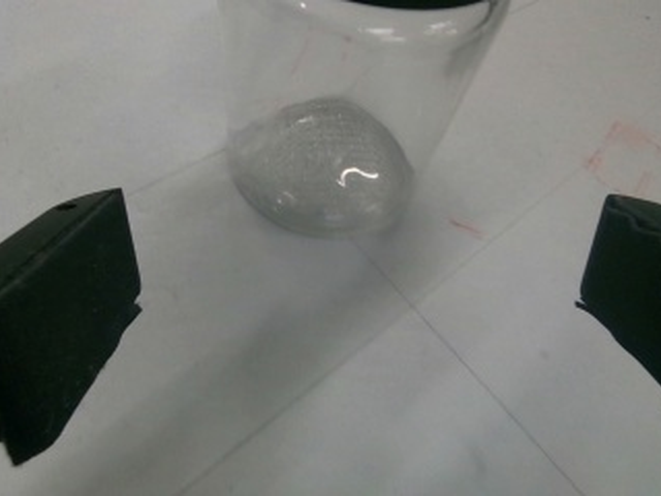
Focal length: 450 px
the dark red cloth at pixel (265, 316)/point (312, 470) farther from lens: No dark red cloth in view
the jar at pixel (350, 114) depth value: 19 cm
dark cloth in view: No
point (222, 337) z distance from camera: 14 cm
